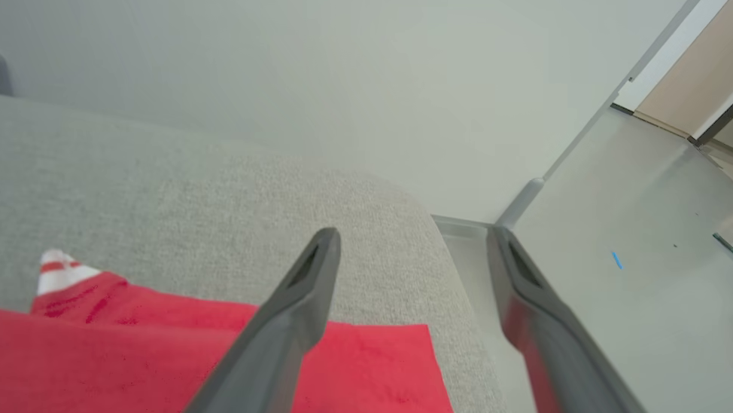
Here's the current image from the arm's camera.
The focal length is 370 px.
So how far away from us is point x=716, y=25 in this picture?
231.8 centimeters
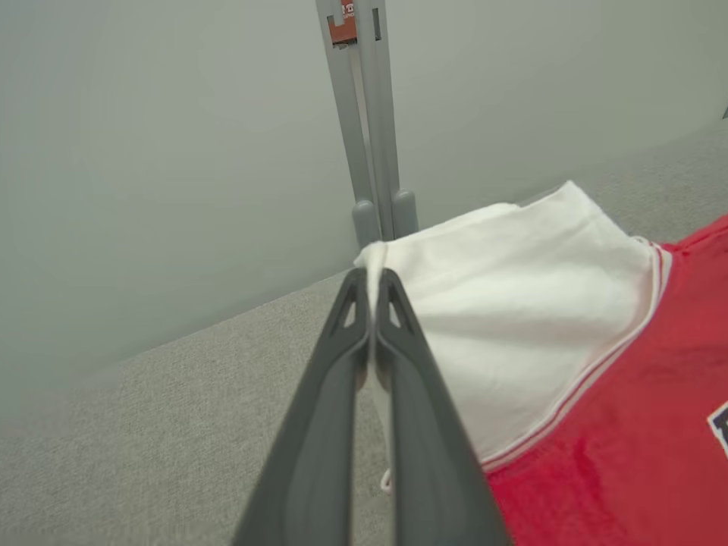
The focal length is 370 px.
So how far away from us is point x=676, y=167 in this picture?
35.8 centimeters
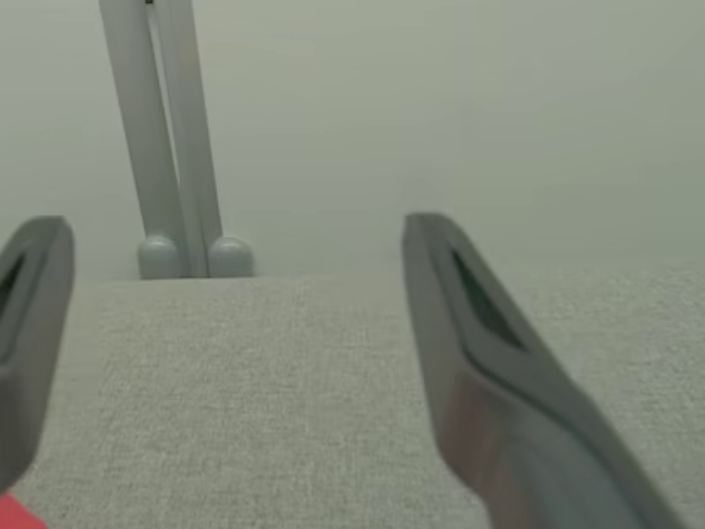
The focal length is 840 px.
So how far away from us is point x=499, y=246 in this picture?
76.7 centimeters
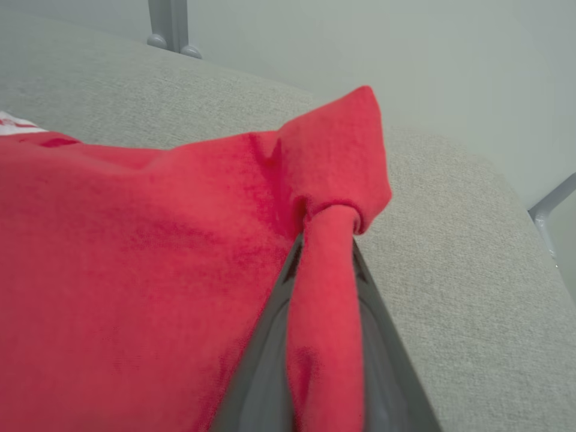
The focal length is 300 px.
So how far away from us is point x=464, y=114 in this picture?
60.2 centimeters
